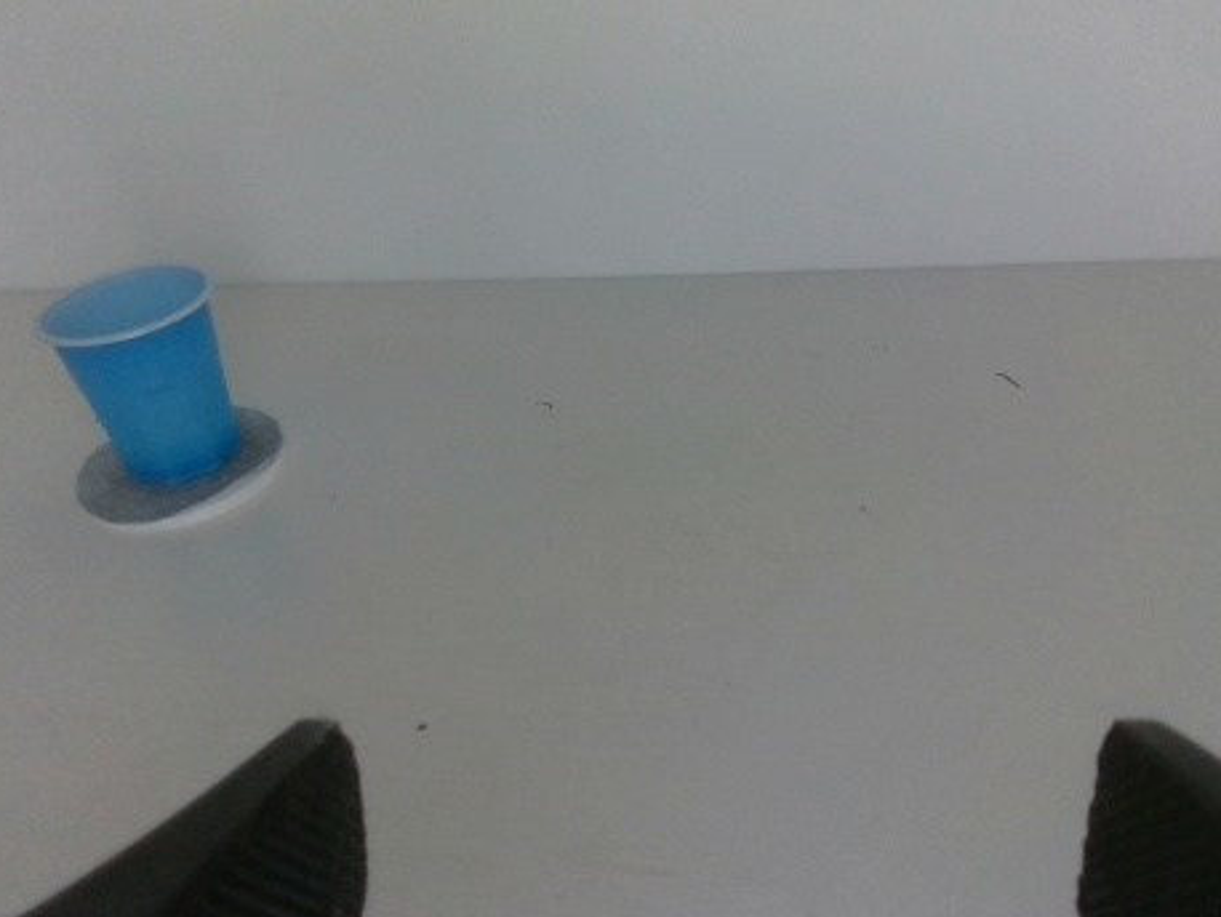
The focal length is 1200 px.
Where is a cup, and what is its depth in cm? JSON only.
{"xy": [129, 331], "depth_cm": 46.1}
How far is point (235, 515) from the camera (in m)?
0.512
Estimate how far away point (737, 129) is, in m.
0.622
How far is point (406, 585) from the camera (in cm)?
46.2
